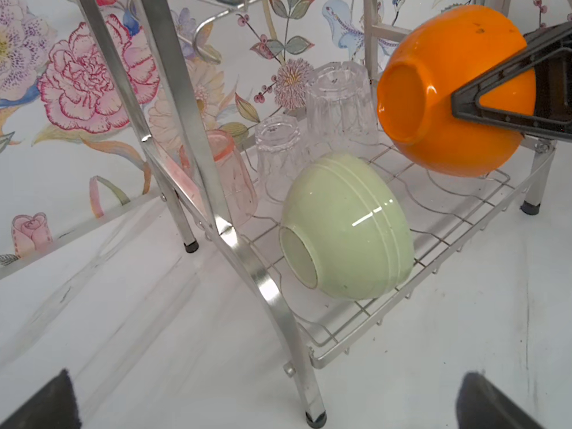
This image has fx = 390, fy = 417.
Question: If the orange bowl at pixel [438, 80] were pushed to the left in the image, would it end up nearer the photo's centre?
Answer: yes

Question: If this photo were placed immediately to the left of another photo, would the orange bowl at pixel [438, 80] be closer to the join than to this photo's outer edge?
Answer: yes

